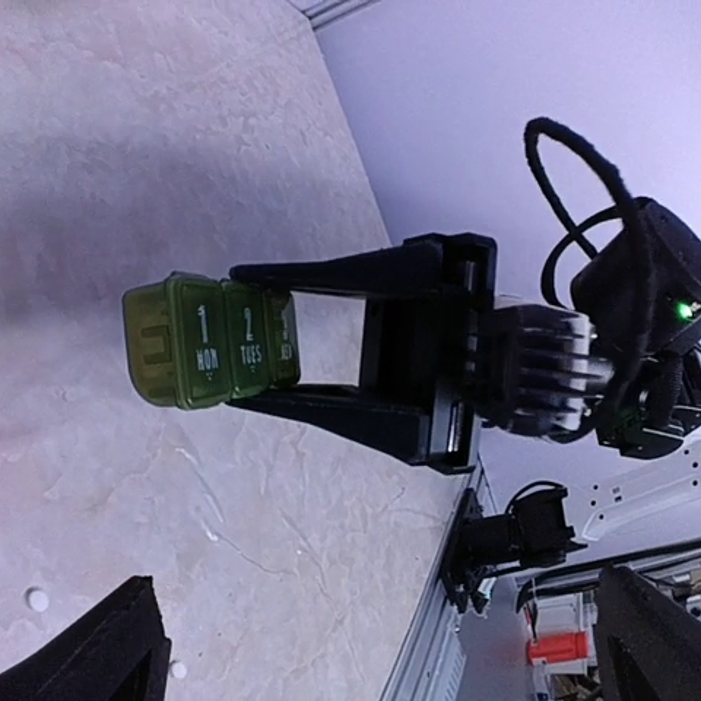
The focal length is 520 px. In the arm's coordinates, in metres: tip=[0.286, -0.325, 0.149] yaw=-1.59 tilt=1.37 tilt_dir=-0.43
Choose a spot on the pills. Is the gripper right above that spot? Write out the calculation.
Pills: pixel (35, 599)
Going straight down, the gripper lands at: (33, 604)
Error right in the picture ≈ 0.001 m
Error up in the picture ≈ 0.002 m
Picture right, in the arm's axes = (cos(yaw), sin(yaw)) = (cos(-1.59), sin(-1.59)) = (-0.019, -1.000)
Picture up, in the arm's axes = (-sin(yaw), cos(yaw)) = (1.000, -0.019)
Move = error right · picture right + error up · picture up = 0.001 · (-0.019, -1.000) + 0.002 · (1.000, -0.019) = (0.002, -0.001) m
Target = tip + move = (0.286, -0.325) + (0.002, -0.001) = (0.288, -0.326) m
Length of the move = √(0.002² + (-0.001)²) = 0.002 m
Lined up (within 0.02 m)? 0.002 < 0.02, so yes
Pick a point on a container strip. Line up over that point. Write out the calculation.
Container strip: pixel (200, 343)
Going straight down, the gripper lands at: (33, 604)
Error right in the picture ≈ -0.013 m, ignoring height (the point only appears right of the landing spot because of the viewpoint)
Error up in the picture ≈ 0.078 m
Picture right, in the arm's axes = (cos(yaw), sin(yaw)) = (cos(-1.59), sin(-1.59)) = (-0.019, -1.000)
Picture up, in the arm's axes = (-sin(yaw), cos(yaw)) = (1.000, -0.019)
Move = error right · picture right + error up · picture up = -0.013 · (-0.019, -1.000) + 0.078 · (1.000, -0.019) = (0.078, 0.012) m
Target = tip + move = (0.286, -0.325) + (0.078, 0.012) = (0.364, -0.313) m
Length of the move = √(0.078² + 0.012²) = 0.079 m
Lined up to begin with (within 0.02 m)? 0.079 ≥ 0.02, so no
